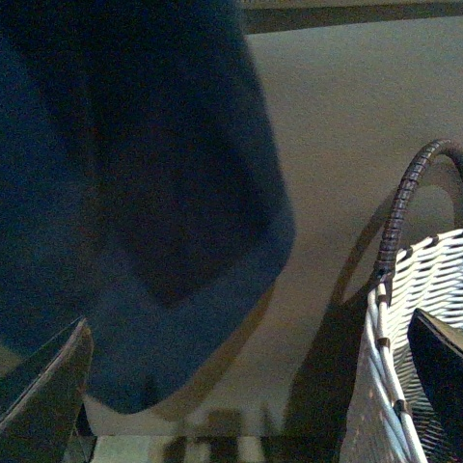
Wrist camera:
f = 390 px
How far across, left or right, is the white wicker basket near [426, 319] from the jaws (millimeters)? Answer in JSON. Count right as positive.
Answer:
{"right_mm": 44}
